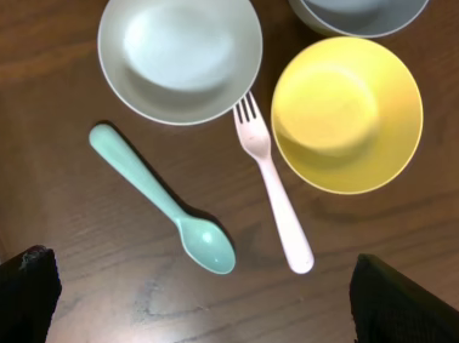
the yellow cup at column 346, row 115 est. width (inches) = 4.5
